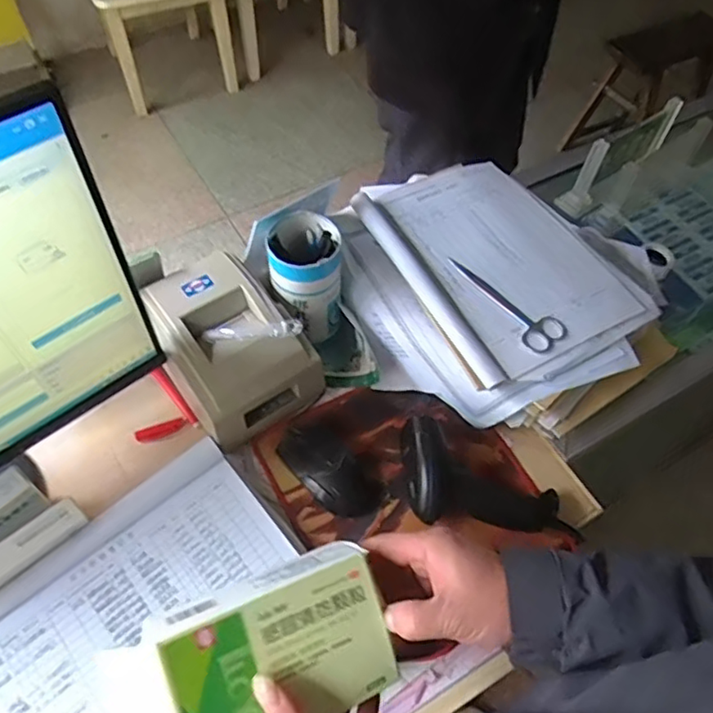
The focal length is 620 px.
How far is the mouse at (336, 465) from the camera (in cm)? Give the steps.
Opposite edges: (290, 428), (372, 513)
Real size ≈ 12.3 cm
Apparent size = √((372 − 290)² + (513 − 428)²) = 118 px
Depth = focal length × real size ÷ apparent size = 620 × 12.3 ÷ 118 = 64.6 cm
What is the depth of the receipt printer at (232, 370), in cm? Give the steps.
Opposite edges: (188, 267), (277, 422)
Real size ≈ 19.1 cm
Apparent size = √((277 − 188)² + (422 − 267)²) = 179 px
Depth = focal length × real size ÷ apparent size = 620 × 19.1 ÷ 179 = 66.2 cm
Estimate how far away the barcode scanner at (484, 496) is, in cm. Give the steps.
Opposite edges: (401, 431), (581, 538)
Real size ≈ 21.5 cm
Apparent size = √((581 − 401)² + (538 − 431)²) = 209 px
Depth = focal length × real size ÷ apparent size = 620 × 21.5 ÷ 209 = 63.8 cm
